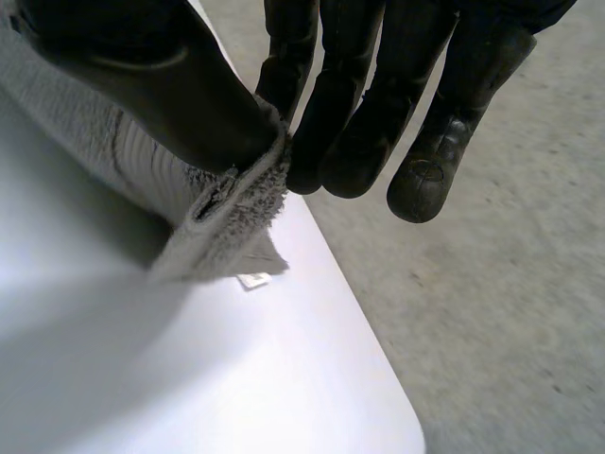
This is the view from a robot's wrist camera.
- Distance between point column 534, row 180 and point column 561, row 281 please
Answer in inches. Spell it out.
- Six inches.
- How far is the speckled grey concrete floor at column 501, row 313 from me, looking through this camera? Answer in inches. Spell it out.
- Twenty-two inches.
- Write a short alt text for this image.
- A black robotic hand grips the corner of a grey towel on a white table.
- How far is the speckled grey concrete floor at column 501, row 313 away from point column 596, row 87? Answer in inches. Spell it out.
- Fourteen inches.
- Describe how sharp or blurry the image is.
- Slightly soft and grainy
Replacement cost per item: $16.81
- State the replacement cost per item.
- $16.81
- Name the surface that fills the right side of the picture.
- A speckled grey floor
